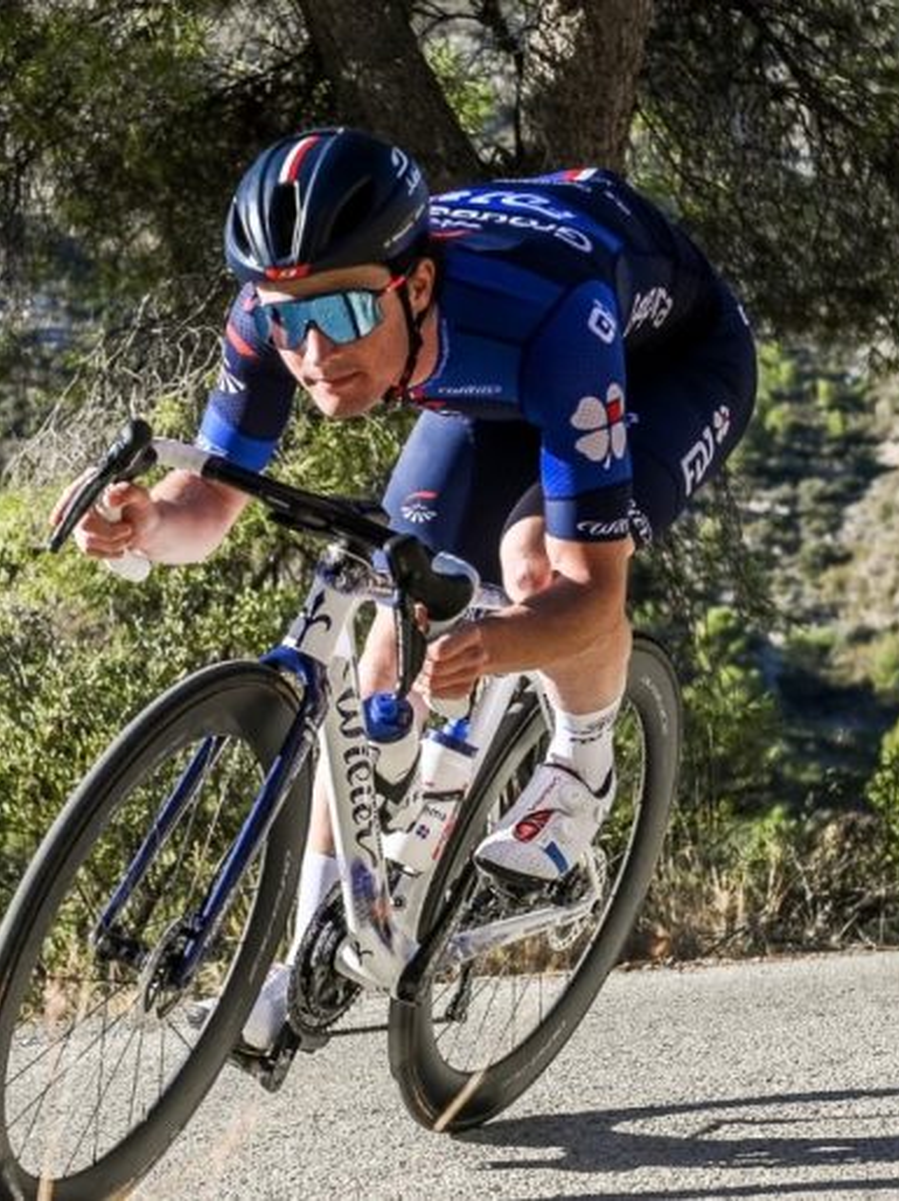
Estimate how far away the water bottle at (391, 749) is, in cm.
371.7
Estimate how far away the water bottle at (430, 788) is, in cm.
392.4
